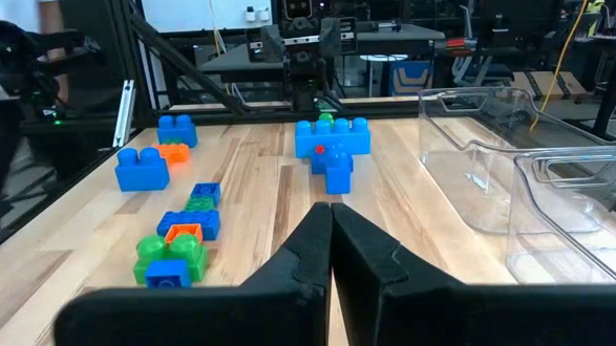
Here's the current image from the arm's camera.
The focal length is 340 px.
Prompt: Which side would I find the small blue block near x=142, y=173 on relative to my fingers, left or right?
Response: left

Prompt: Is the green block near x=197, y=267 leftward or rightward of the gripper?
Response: left

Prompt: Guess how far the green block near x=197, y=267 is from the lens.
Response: about 32.6cm

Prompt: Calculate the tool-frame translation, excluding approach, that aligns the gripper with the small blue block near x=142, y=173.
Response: left by 23.7cm; down by 13.4cm

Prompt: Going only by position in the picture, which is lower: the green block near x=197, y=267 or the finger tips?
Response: the green block near x=197, y=267

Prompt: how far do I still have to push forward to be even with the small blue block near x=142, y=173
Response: about 34.8cm

